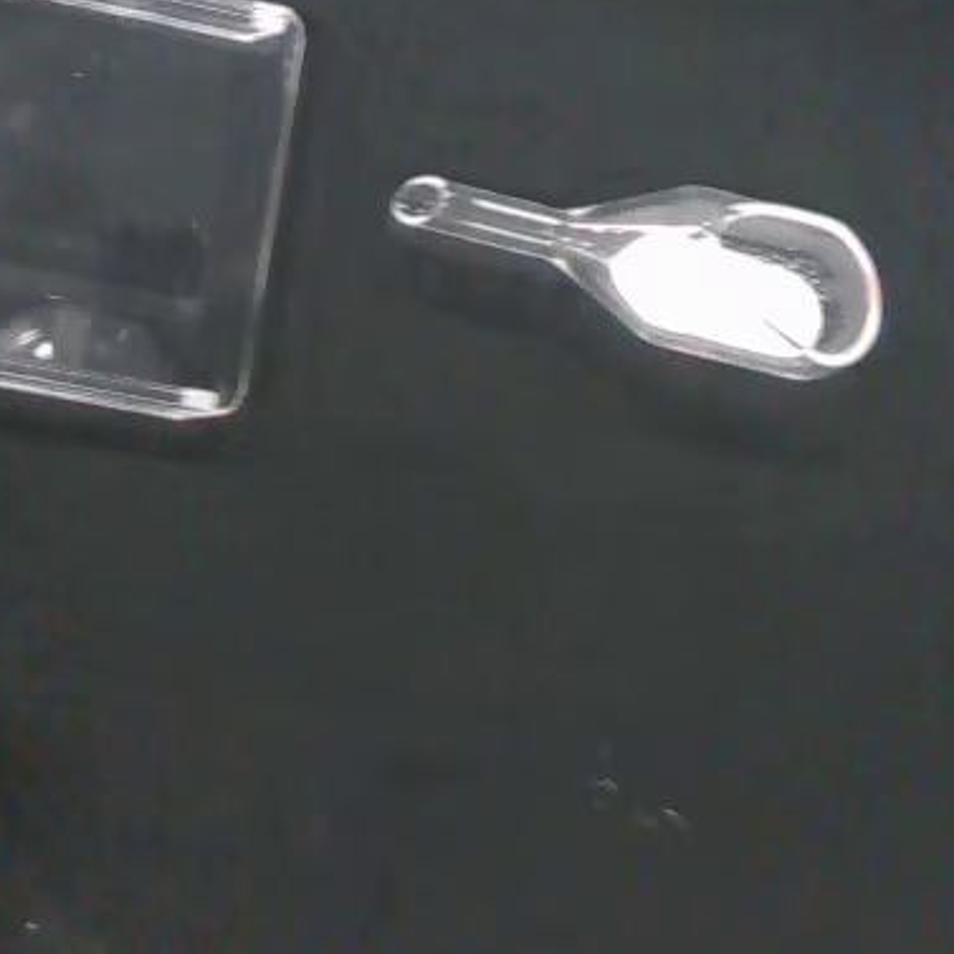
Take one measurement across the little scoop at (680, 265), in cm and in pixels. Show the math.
True size ≈ 10.7 cm
Edges: (395, 194), (879, 315)
Size in pixels = √((879 - 395)² + (315 - 194)²) = 499 px
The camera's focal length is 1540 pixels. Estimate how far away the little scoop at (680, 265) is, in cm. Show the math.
Depth = focal length · true size / size in pixels = 1540 · 10.7 / 499 = 33.0 cm
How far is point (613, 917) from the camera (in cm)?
30.6
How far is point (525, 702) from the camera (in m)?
0.32
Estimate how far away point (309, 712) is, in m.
0.31
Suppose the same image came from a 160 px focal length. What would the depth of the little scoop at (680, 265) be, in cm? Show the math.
Depth = focal length · true size / size in pixels = 160 · 10.7 / 499 = 3.4 cm
